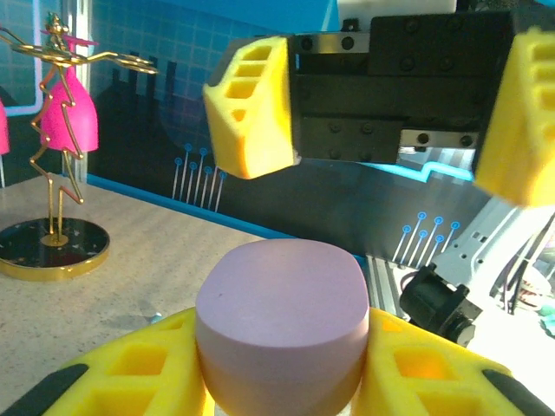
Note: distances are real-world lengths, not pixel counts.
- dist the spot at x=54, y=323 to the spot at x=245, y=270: 43.4 centimetres
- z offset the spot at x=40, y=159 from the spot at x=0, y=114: 29.4 centimetres
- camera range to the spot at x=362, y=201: 73.2 centimetres
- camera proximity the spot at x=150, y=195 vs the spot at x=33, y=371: The spot at x=33, y=371
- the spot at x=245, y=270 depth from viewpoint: 8.1 centimetres
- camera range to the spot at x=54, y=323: 40.4 centimetres
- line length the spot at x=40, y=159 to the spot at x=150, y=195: 24.5 centimetres
